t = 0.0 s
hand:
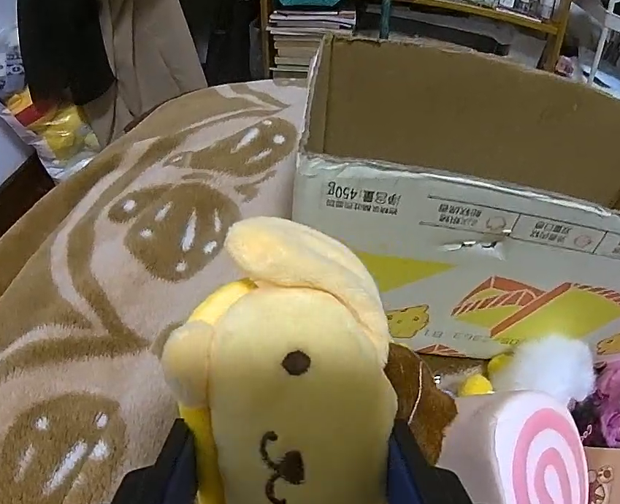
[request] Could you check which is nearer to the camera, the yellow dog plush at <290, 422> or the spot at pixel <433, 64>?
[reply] the yellow dog plush at <290, 422>
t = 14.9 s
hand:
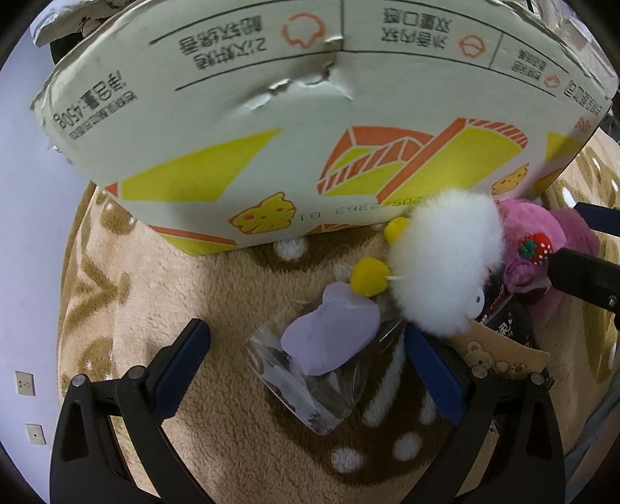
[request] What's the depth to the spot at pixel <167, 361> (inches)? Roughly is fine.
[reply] around 3 in
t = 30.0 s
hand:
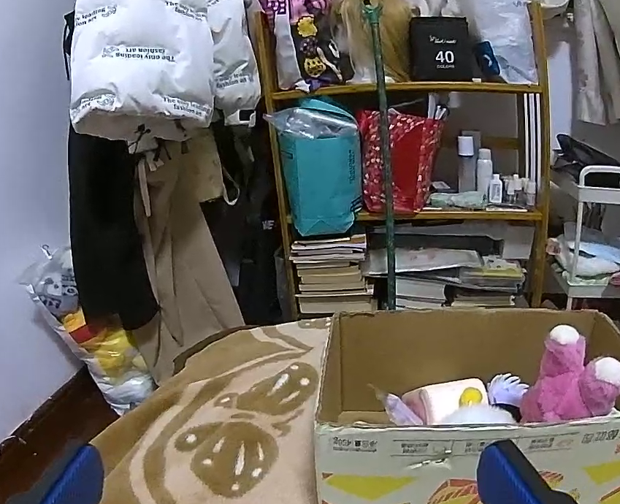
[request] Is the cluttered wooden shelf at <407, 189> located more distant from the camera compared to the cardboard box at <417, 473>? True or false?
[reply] true
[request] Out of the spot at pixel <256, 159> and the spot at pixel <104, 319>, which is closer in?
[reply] the spot at pixel <104, 319>
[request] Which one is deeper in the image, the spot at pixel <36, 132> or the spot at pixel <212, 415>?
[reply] the spot at pixel <36, 132>
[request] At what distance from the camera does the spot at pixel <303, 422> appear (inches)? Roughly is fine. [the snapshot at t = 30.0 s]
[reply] around 17 in
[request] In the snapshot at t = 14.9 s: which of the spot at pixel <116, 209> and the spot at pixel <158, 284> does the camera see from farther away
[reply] the spot at pixel <116, 209>
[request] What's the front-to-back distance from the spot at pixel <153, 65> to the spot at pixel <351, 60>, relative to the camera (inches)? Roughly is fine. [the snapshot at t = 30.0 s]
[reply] around 14 in
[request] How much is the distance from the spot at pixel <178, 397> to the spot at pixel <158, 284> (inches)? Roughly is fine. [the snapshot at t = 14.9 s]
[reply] around 2 in
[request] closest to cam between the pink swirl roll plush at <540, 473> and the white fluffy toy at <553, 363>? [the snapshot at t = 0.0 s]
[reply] the pink swirl roll plush
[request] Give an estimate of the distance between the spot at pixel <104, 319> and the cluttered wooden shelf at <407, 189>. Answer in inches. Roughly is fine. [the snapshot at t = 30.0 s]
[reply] around 32 in
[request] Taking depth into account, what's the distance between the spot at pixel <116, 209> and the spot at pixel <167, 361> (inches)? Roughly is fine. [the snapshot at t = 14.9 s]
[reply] around 5 in
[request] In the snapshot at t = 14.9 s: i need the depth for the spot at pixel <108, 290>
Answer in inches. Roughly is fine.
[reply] around 4 in
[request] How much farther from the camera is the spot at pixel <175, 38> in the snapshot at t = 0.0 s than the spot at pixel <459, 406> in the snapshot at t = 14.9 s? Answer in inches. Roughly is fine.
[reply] 34 in
